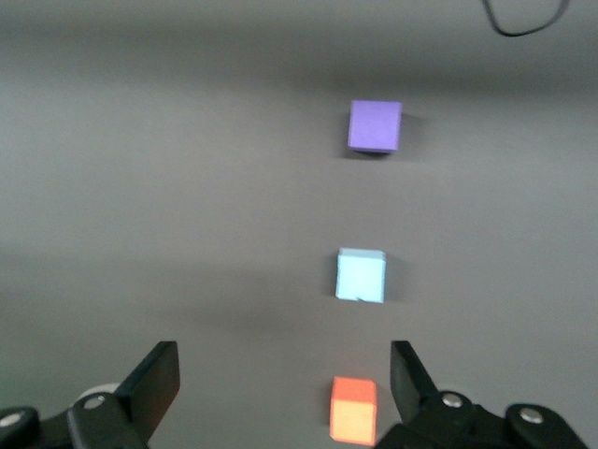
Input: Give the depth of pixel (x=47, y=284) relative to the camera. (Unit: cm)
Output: 64.6 cm
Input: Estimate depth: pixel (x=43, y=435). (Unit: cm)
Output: 9.9 cm
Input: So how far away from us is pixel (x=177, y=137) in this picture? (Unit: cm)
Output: 57.2 cm
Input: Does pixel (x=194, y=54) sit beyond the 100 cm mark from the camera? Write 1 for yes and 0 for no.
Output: 0
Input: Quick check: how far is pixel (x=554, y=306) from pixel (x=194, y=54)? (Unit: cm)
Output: 64.6 cm
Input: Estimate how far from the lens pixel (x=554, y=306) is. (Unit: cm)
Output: 50.7 cm
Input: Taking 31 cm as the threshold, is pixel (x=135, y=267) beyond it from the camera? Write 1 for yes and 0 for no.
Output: 1
